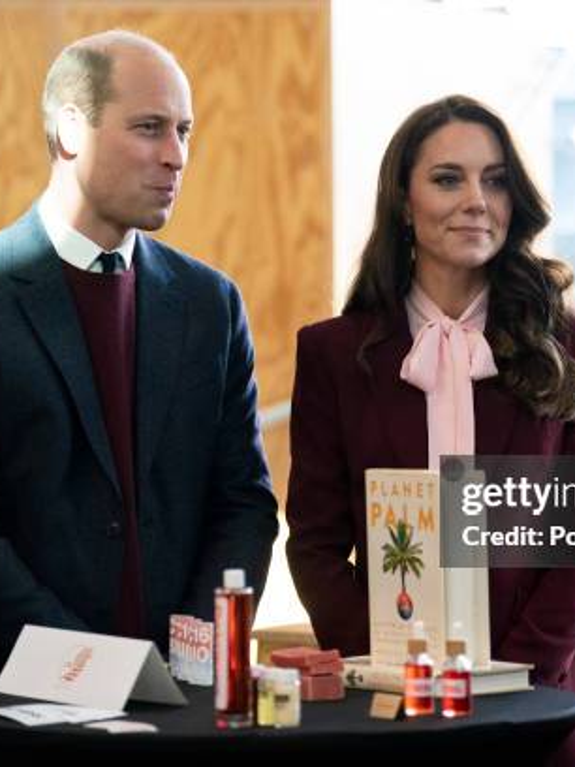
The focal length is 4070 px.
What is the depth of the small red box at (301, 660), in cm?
566.0
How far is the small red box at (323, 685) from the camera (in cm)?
563.3
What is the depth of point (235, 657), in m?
5.359
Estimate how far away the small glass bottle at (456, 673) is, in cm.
535.9
